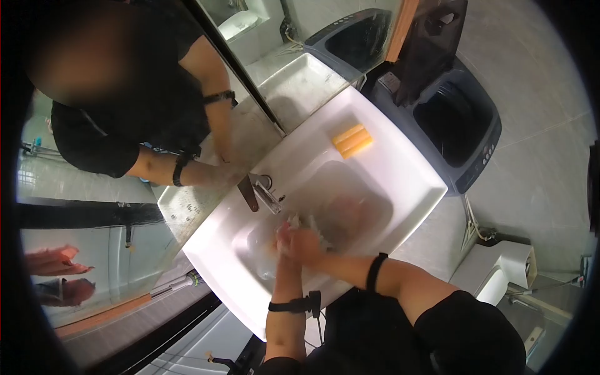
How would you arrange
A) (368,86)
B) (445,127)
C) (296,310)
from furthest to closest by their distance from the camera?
1. (445,127)
2. (368,86)
3. (296,310)

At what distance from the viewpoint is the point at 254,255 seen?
1.993 ft

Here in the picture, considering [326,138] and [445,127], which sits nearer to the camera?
[326,138]

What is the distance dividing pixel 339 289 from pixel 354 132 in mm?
456

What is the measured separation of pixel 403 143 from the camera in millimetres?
515

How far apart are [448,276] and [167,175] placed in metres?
1.838

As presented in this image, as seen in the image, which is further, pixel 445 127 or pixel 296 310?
pixel 445 127

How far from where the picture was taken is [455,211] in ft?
4.004

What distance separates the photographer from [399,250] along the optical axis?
49.31 inches

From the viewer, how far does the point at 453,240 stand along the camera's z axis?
47.59 inches

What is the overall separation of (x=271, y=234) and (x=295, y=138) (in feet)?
1.046

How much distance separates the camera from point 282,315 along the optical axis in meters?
0.358

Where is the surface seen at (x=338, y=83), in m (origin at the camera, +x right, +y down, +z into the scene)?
(0.092, -0.334, 0.543)

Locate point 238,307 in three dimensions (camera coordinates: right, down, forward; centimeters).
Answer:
(-25.1, 42.0, 54.4)

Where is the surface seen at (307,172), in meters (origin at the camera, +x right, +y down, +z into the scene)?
(-0.007, -0.049, 0.593)

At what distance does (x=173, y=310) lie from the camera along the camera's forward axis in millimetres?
802

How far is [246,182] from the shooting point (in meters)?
0.402

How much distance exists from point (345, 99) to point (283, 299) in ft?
1.920

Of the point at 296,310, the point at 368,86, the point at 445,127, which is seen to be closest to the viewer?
the point at 296,310

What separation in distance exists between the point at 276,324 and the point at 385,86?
70.0cm

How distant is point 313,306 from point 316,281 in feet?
0.585

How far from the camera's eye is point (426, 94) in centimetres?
48.9
